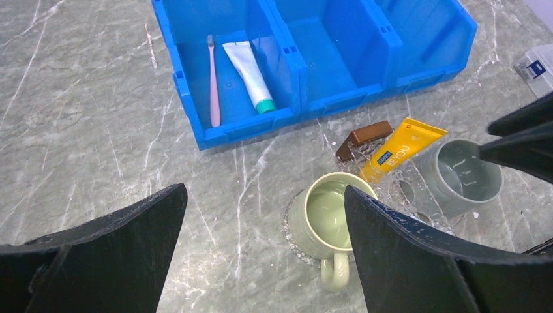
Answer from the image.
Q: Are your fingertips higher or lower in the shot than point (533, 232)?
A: higher
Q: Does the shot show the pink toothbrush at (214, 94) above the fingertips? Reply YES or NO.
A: YES
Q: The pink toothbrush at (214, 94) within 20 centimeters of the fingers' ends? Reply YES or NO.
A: NO
